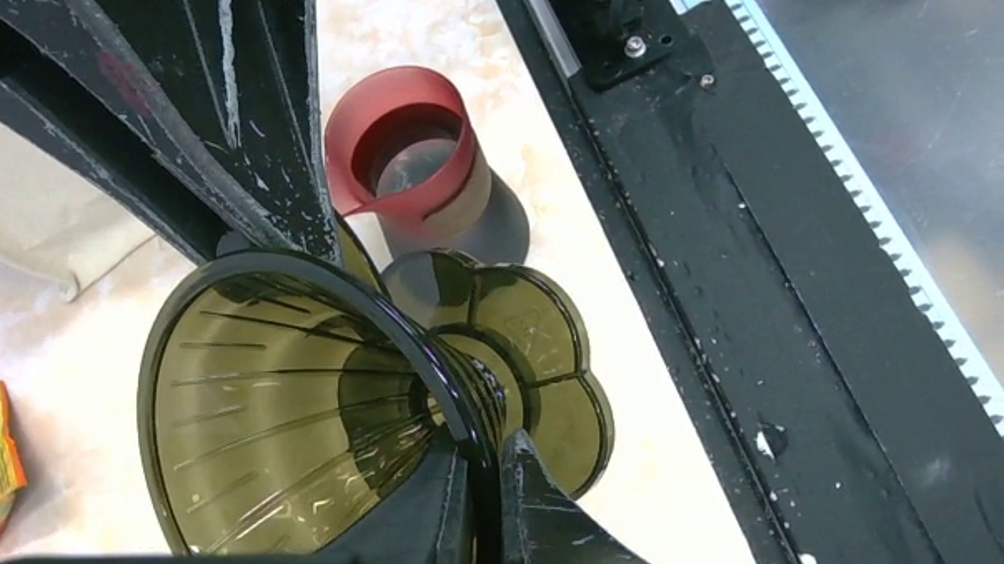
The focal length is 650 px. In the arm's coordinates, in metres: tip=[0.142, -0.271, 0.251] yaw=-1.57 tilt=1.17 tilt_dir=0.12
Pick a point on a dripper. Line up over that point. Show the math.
Dripper: at (282, 420)
Spot straight below the gripper: (483, 445)
Error right in the image ≈ -0.065 m
Error up in the image ≈ 0.012 m
Image right, in the arm's axes = (cos(yaw), sin(yaw)) = (cos(-1.57), sin(-1.57)) = (0.001, -1.000)
Image up, in the arm's axes = (-sin(yaw), cos(yaw)) = (1.000, 0.001)
Move = error right × image right + error up × image up = -0.065 × (0.001, -1.000) + 0.012 × (1.000, 0.001) = (0.012, 0.065) m
Target = tip + move = (0.142, -0.271) + (0.012, 0.065) = (0.154, -0.206) m
Length of the move = √(0.012² + 0.065²) = 0.066 m
Lined up before the move (within 0.02 m)? 0.066 ≥ 0.02, so no
